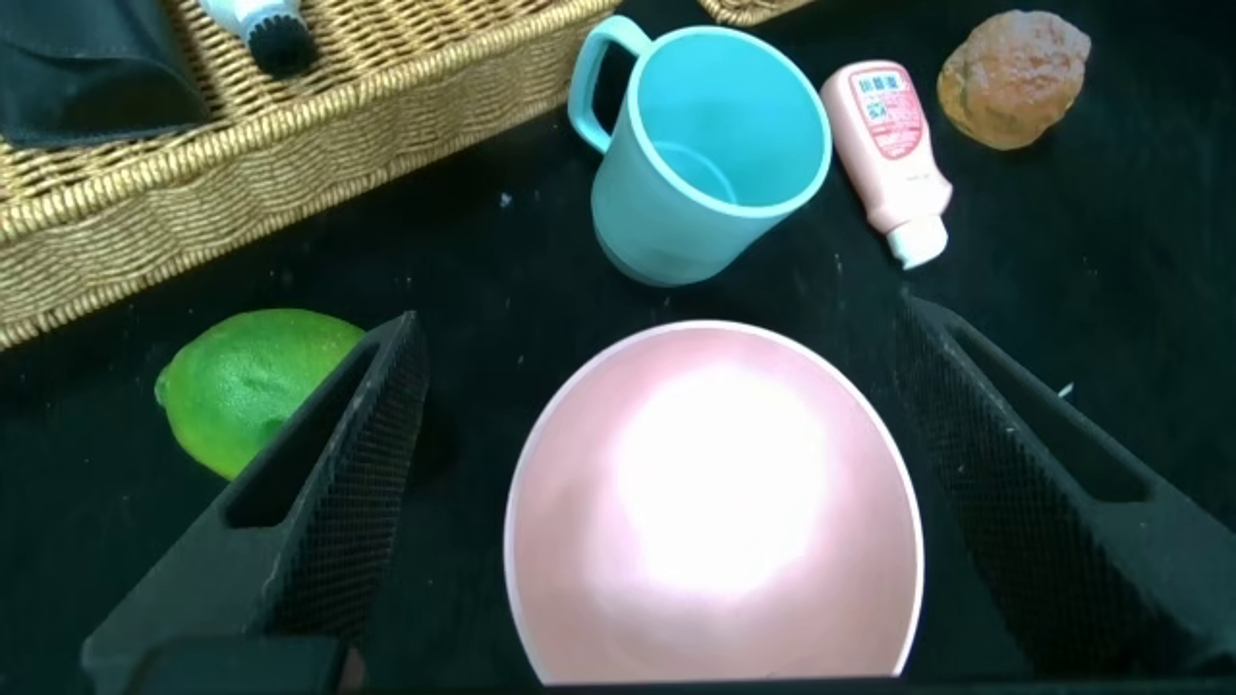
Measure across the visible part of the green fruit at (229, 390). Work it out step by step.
Physical span ≈ 5.7 cm
Edges: (181, 446), (300, 309)
Span in the image = √((300 - 181)² + (446 - 309)²) = 181 px
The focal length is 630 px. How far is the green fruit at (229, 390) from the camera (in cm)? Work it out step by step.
Depth = focal length · physical span / span in the image = 630 · 5.7 / 181 = 19.8 cm
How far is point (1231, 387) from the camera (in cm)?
37.8
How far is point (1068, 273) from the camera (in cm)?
37.5
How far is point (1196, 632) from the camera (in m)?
0.060
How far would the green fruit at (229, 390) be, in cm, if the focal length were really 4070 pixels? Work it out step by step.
Depth = focal length · physical span / span in the image = 4070 · 5.7 / 181 = 128.2 cm
